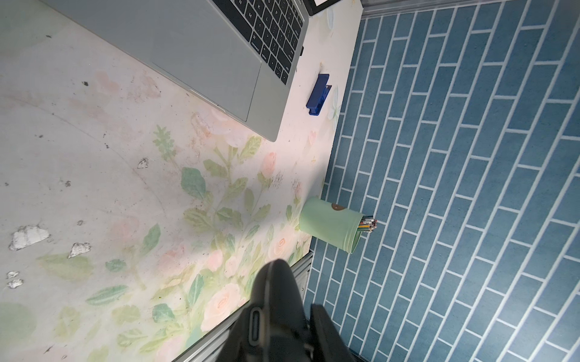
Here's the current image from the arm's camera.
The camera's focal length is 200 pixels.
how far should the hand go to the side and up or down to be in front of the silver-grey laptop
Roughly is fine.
3 inches to the left / 5 inches up.
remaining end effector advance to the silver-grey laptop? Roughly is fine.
9 inches.
